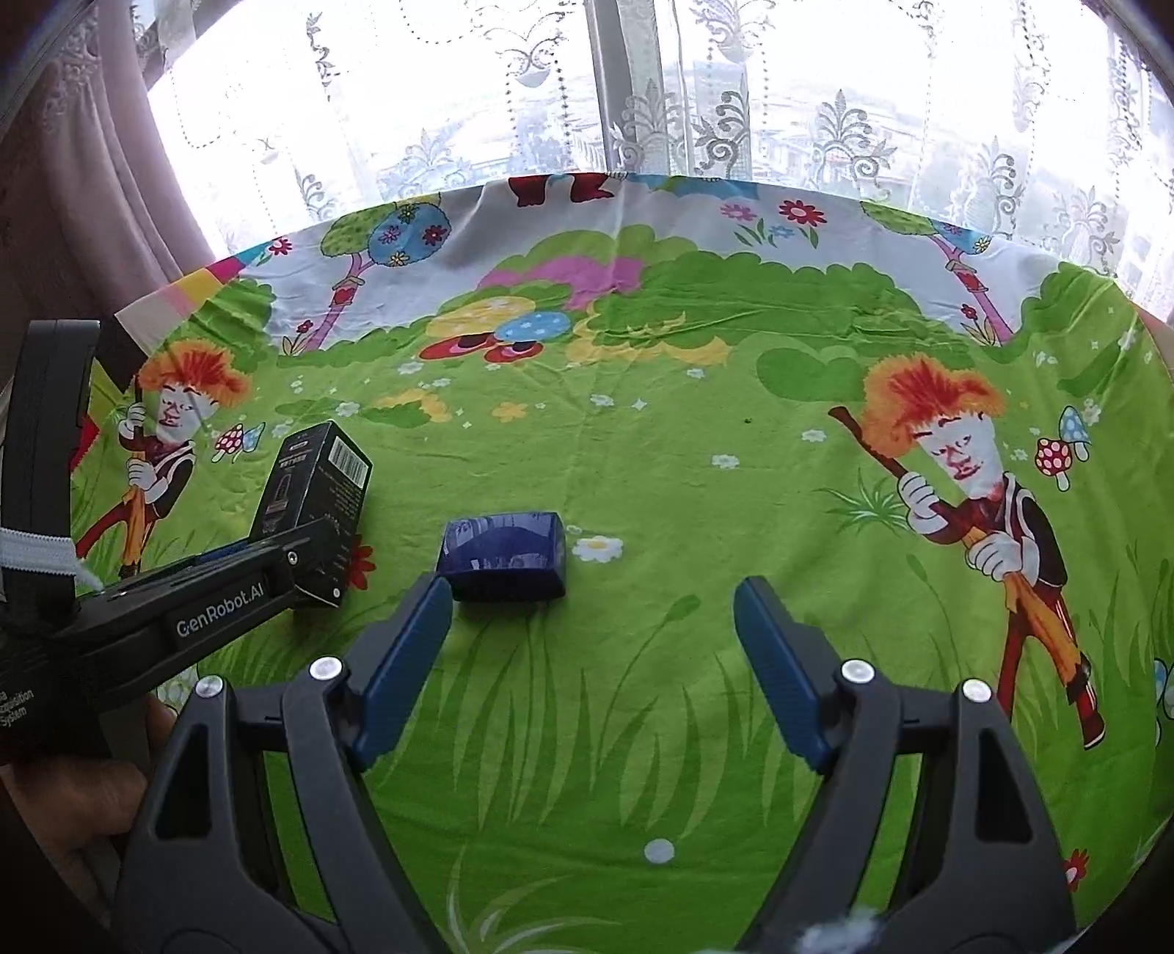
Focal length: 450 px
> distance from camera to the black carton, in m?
0.180 m
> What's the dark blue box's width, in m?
0.035 m
